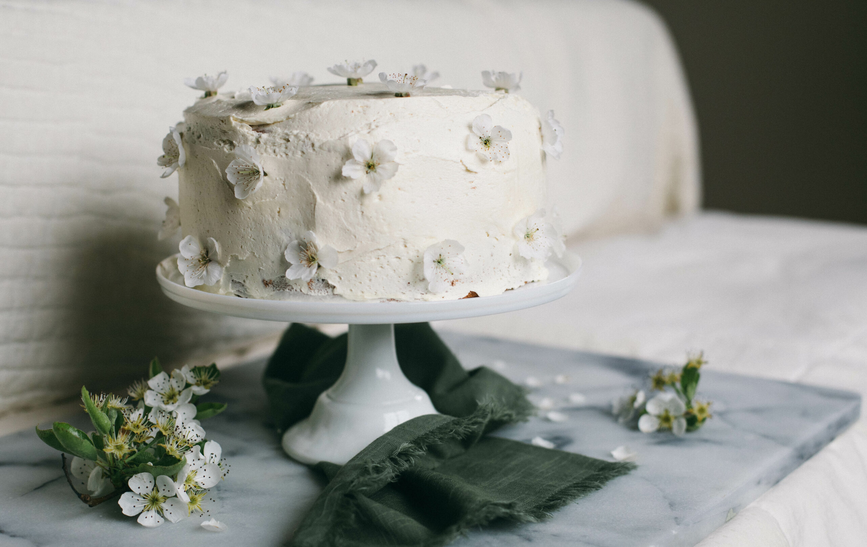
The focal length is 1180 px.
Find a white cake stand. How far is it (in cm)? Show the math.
Location: (368, 355)
Edges: (167, 296), (573, 285)
Size in the image = √((573 − 167)² + (296 − 285)²) = 406 px
Physical size ≈ 24.1 cm
Distance = focal length × physical size ÷ size in the image = 1180 × 24.1 ÷ 406 = 70.0 cm
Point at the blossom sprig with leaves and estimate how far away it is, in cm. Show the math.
Location: (146, 446)
Edges: (67, 478), (225, 406)
Size in the image = √((225 − 67)² + (478 − 406)²) = 174 px
Physical size ≈ 9.2 cm
Distance = focal length × physical size ÷ size in the image = 1180 × 9.2 ÷ 174 = 62.4 cm
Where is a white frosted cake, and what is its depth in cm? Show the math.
Location: (361, 194)
Edges: (167, 201), (545, 194)
Size in the image = √((545 − 167)² + (201 − 194)²) = 378 px
Physical size ≈ 20.4 cm
Distance = focal length × physical size ÷ size in the image = 1180 × 20.4 ÷ 378 = 63.7 cm
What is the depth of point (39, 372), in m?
0.783
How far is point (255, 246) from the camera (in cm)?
64.3
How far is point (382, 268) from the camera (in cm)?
63.5
